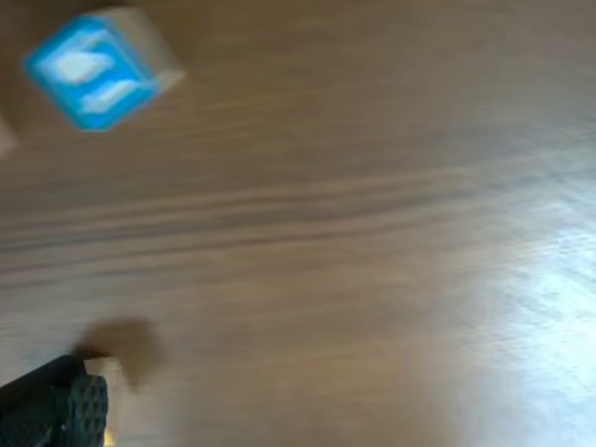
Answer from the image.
How much jaw opening does the W-sided cube located at (105, 68) require (centimeters)? Answer: 4.3 cm
How far back from the lens is the W-sided cube located at (105, 68) (centimeters)? Answer: 17.4 cm
